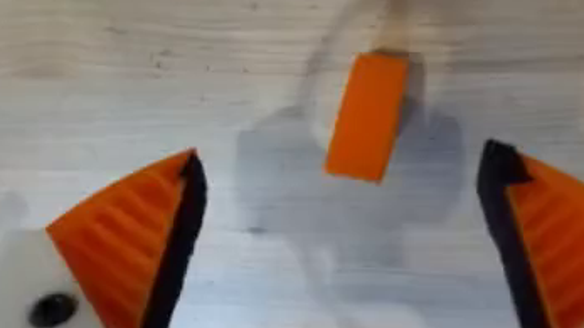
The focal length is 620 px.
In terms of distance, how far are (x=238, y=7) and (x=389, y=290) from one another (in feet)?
0.51

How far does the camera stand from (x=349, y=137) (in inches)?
9.91

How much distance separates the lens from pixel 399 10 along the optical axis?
0.29m

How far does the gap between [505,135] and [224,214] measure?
142 millimetres

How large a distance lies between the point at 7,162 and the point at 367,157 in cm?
19.6

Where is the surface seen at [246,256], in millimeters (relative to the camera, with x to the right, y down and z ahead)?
(-22, 46, 311)

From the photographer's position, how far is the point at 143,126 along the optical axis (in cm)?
31.5

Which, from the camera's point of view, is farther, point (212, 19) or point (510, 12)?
point (212, 19)

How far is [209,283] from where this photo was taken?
0.32 metres

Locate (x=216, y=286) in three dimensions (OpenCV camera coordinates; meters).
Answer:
(-0.038, 0.062, 0.316)

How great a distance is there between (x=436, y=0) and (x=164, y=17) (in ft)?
0.44

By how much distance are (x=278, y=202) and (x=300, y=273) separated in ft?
0.12

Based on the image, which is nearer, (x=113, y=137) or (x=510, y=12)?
(x=510, y=12)

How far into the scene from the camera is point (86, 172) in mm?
323

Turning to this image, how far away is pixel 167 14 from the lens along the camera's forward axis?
308 millimetres

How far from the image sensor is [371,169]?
9.85 inches

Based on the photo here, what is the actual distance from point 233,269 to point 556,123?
0.17 metres

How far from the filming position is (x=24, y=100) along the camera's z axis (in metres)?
0.33

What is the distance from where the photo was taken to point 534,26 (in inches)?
10.90

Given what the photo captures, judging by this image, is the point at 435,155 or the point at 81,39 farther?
the point at 81,39

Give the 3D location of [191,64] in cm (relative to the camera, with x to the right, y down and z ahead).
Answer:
(-5.0, -4.9, 30.8)
